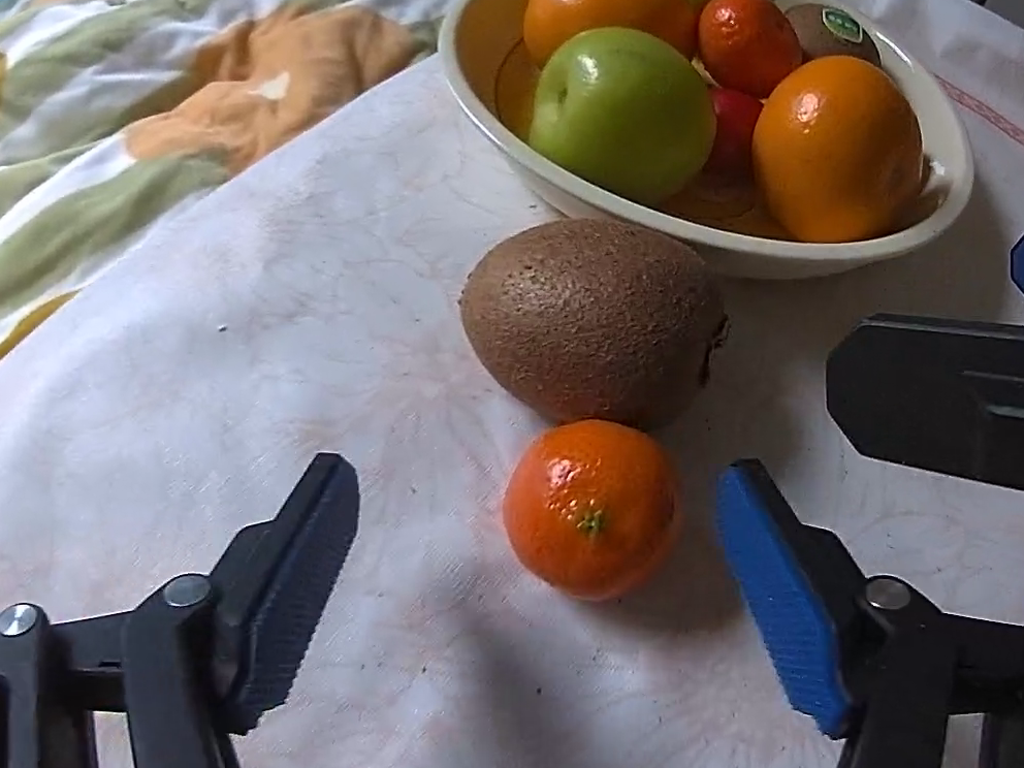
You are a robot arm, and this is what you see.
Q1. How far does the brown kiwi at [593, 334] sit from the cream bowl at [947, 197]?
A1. roughly 133 millimetres

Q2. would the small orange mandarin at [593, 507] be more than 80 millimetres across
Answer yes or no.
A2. No.

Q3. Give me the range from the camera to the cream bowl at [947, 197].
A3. The camera is 172 millimetres from the cream bowl at [947, 197].

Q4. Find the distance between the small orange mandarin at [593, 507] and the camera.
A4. Estimated at 112 millimetres.

